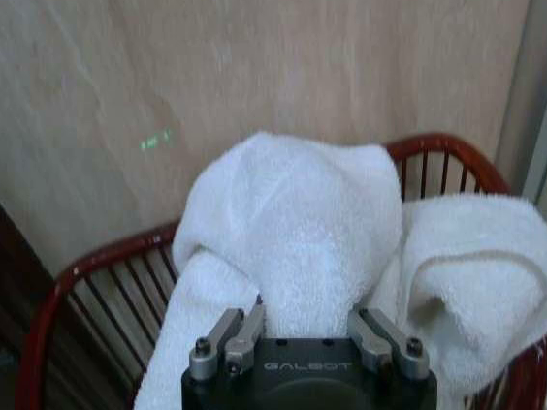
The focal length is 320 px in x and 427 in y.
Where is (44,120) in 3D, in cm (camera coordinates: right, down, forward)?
(-17.6, -4.9, 23.9)

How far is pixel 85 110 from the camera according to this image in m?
0.24

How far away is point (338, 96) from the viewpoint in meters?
0.28

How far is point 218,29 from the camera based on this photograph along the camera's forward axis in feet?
0.77

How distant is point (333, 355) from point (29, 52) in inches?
9.79

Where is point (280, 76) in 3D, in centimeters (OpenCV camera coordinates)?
(0.6, -8.2, 25.9)

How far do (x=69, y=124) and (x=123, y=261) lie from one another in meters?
0.10

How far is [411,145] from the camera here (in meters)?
0.29

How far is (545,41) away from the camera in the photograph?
269 mm

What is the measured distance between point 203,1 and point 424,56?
0.20m

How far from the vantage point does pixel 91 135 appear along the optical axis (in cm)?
25.0

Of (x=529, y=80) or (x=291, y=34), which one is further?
(x=529, y=80)

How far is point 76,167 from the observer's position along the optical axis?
0.26 m

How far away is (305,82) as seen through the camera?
0.27 meters

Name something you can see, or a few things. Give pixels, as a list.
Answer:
- towel (298, 220)

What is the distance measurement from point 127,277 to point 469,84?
36.7 cm

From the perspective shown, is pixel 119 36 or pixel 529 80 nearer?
pixel 119 36

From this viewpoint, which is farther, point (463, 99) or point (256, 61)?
point (463, 99)
